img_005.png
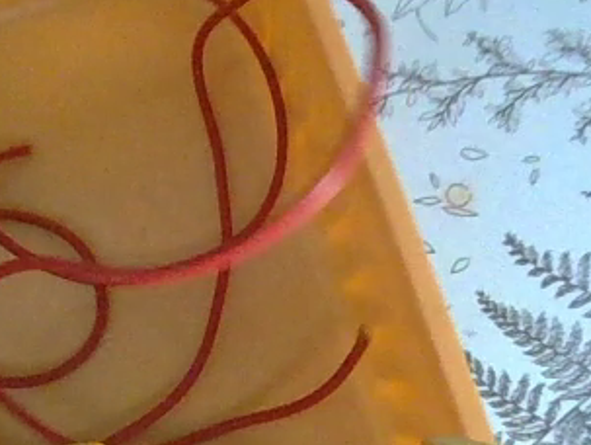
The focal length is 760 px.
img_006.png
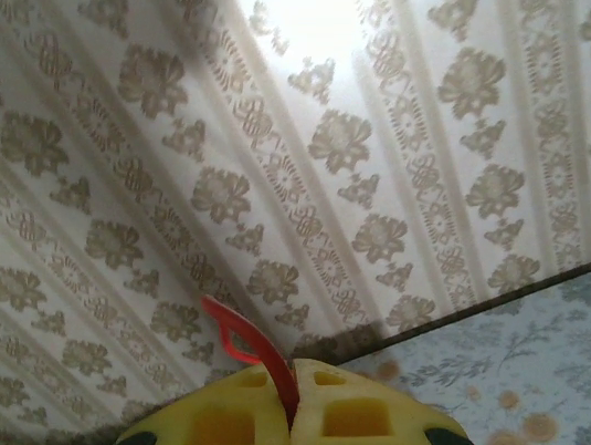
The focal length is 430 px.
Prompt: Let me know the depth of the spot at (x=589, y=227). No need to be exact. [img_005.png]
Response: 0.24 meters

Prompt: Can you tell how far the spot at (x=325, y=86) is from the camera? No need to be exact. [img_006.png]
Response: 0.42 meters

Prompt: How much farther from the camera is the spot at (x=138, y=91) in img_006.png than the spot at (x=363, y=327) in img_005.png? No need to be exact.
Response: 0.19 meters

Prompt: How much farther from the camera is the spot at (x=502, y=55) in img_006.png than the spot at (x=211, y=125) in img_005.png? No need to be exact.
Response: 0.18 meters

